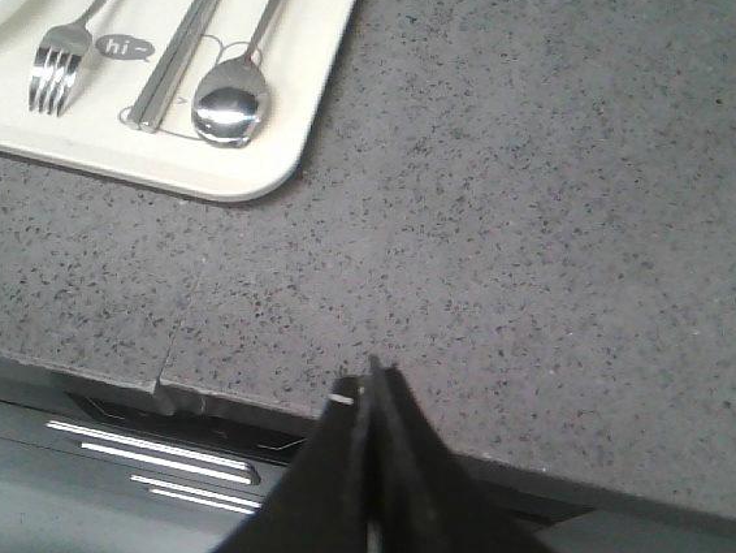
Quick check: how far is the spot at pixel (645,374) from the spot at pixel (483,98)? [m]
0.161
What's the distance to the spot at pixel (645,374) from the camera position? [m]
0.277
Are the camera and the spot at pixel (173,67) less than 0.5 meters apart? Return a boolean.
True
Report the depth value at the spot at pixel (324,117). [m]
0.330
